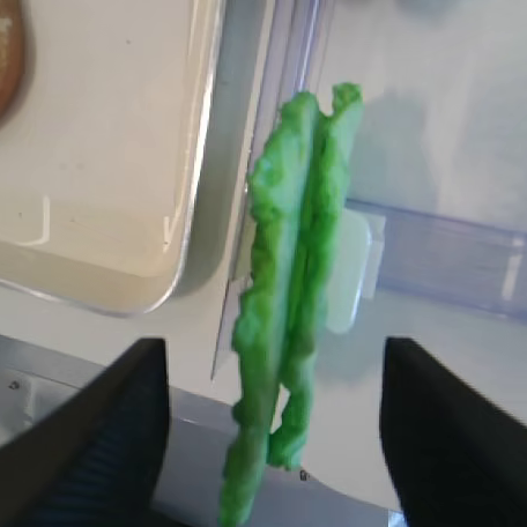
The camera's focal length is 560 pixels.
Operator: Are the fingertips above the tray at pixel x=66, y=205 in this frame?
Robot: no
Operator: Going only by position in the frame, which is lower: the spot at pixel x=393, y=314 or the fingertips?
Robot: the fingertips
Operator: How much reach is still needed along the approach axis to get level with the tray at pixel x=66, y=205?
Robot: 15 centimetres
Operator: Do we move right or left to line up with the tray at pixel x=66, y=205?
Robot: left
